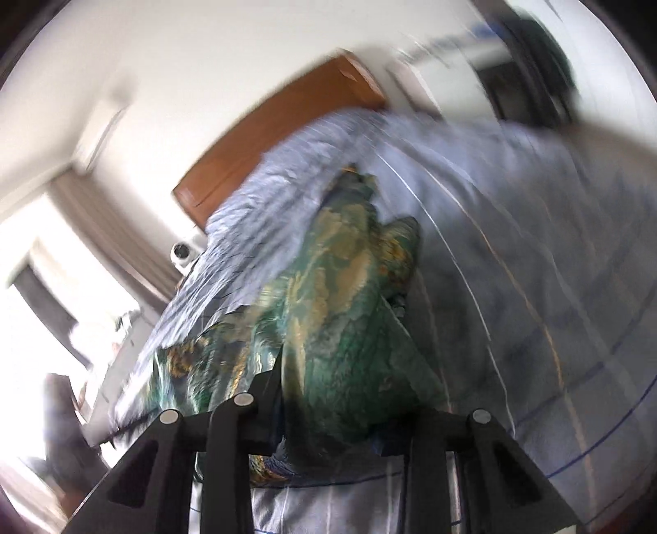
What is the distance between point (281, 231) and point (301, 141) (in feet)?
3.008

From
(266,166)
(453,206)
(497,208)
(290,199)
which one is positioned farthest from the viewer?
(266,166)

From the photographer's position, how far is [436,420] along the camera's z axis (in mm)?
69

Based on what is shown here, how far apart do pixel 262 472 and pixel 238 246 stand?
906 millimetres

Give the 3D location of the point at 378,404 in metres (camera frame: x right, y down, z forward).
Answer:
(0.018, 0.040, 0.075)

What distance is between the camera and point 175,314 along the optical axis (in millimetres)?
848

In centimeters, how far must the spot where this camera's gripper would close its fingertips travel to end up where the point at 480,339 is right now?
12.7

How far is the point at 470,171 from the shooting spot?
1.037ft

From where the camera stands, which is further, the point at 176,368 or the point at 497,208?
the point at 176,368

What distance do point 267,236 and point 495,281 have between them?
0.705 metres

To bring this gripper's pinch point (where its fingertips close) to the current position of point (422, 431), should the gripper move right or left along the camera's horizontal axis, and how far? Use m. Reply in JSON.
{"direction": "right", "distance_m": 0.029}

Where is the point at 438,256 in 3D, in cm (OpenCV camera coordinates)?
(12.8, -3.0, 26.2)

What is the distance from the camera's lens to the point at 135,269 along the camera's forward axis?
1.903m

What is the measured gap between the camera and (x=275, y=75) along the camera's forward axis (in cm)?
134.1

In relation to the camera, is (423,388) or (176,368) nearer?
(423,388)

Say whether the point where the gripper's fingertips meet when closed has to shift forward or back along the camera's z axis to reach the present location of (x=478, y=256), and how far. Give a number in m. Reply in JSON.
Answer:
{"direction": "forward", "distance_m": 0.097}

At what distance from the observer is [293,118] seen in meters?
1.456

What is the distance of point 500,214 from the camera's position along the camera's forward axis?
0.233 meters

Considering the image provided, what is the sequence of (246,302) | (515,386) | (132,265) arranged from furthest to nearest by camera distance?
(132,265)
(246,302)
(515,386)

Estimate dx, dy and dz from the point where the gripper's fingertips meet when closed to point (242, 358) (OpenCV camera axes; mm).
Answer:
(-93, 48, 136)

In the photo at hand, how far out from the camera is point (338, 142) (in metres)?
1.196

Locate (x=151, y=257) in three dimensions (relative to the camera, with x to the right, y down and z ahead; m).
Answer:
(-1.740, -0.265, 2.106)

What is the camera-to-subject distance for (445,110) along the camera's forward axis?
112.1 cm

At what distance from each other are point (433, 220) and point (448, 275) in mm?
114

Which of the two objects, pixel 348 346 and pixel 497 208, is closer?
pixel 348 346

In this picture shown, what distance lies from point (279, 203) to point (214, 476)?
1114mm

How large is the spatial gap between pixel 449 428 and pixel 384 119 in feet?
4.826
